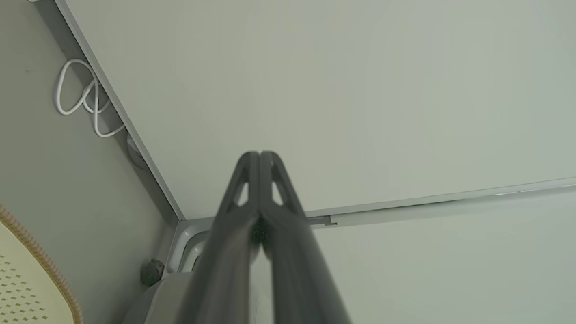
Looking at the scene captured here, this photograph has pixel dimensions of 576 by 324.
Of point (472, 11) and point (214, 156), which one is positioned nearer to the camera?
point (472, 11)

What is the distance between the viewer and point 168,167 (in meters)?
0.858

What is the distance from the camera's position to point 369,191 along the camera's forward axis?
882 mm

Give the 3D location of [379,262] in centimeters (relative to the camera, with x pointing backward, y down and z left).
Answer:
(-102.8, 29.8, -27.2)

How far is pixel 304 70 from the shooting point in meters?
0.683

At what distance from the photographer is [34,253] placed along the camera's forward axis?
15.86 inches

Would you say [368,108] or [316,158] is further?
[316,158]

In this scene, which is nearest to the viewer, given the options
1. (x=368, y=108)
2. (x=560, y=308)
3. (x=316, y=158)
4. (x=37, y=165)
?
(x=37, y=165)

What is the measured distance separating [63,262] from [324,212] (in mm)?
625

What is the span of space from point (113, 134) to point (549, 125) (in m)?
1.009

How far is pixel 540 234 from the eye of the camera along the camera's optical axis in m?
0.920

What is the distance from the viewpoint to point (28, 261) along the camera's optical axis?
16.07 inches

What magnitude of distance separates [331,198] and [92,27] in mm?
686

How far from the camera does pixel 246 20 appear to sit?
0.622 meters

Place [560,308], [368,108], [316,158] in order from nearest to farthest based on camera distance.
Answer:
[368,108] < [316,158] < [560,308]

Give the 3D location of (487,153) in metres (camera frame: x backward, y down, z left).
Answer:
(-0.794, -0.021, -0.462)

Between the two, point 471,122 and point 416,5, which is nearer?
point 416,5

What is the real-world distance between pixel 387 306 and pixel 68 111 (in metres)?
1.098

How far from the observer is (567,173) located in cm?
82.0

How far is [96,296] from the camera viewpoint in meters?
0.696

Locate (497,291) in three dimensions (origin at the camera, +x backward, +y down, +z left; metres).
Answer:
(-1.076, 0.399, -0.647)

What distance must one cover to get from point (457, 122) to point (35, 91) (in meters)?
0.873

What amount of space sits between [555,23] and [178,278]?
35.67 inches
